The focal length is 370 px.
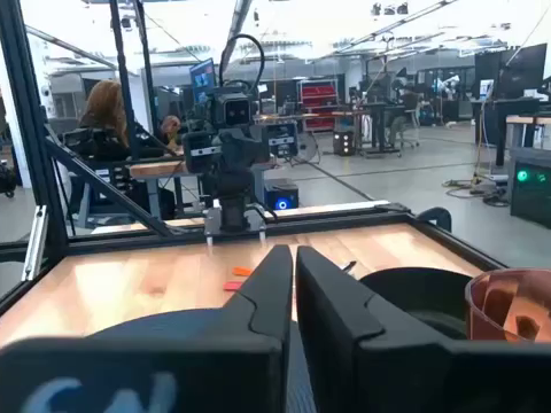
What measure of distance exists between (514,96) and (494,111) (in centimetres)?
22.9

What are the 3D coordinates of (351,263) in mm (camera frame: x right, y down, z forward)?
(137, 103, 680)

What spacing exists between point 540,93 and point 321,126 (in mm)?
2519

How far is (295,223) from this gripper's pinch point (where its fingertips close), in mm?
788

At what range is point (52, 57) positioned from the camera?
13.976ft

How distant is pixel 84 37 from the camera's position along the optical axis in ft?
14.027

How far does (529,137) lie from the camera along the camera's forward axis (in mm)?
3538

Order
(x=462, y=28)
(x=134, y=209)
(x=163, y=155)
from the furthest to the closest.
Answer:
(x=462, y=28) → (x=163, y=155) → (x=134, y=209)

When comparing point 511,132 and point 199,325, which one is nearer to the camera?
point 199,325

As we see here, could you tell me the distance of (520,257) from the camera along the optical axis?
251.2 centimetres

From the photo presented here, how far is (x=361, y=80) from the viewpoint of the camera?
5266mm

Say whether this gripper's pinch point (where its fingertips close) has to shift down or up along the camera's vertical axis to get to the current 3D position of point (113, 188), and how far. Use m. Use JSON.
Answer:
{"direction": "up", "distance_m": 0.059}

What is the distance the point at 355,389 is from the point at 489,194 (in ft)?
13.552

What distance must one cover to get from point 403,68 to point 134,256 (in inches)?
209.88

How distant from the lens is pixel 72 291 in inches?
25.39

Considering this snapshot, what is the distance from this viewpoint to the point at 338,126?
17.260ft

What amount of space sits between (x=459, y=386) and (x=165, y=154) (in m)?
2.617

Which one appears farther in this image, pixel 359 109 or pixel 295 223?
pixel 359 109

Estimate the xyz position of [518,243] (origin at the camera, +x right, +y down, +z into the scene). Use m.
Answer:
(1.720, 0.265, 2.708)

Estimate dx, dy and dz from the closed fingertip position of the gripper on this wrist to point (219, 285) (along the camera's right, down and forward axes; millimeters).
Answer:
(-102, 117, 530)

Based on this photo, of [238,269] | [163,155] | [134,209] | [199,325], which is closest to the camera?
[199,325]

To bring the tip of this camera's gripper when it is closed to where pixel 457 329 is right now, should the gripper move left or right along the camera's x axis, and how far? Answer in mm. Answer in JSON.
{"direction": "right", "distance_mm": 213}

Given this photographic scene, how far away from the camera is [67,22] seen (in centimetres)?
415.5

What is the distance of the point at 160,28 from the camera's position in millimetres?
4321

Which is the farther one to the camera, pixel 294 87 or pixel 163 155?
pixel 294 87

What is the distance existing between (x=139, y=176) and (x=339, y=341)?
229.4cm

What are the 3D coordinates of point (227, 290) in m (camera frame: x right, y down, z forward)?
(-0.081, 0.141, 0.621)
